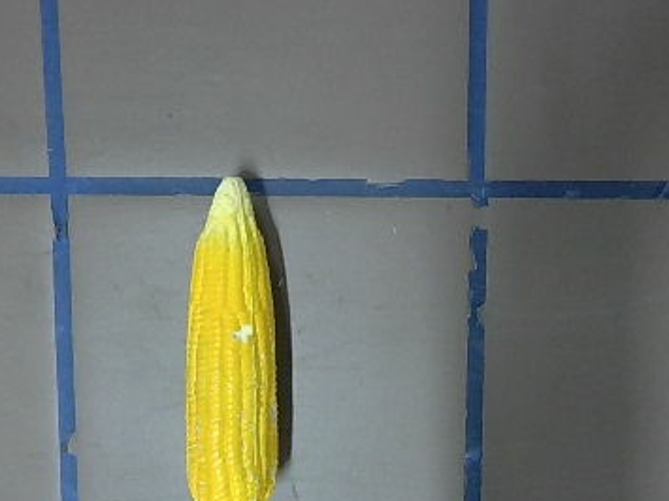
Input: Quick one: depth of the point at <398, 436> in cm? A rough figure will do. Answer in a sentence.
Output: That's 51 cm.
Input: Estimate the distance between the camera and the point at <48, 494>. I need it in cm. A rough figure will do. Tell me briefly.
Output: About 53 cm from the camera.
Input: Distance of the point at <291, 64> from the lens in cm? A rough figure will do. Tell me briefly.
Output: Roughly 49 cm from the viewpoint.
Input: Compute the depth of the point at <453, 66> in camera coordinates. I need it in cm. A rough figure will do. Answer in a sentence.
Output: That's 48 cm.
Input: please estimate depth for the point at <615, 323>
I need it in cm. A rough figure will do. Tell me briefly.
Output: 49 cm from the camera.
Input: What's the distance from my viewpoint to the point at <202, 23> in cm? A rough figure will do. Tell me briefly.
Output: Roughly 49 cm from the viewpoint.
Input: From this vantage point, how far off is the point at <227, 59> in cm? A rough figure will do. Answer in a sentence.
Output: The camera is 49 cm from the point at <227, 59>.
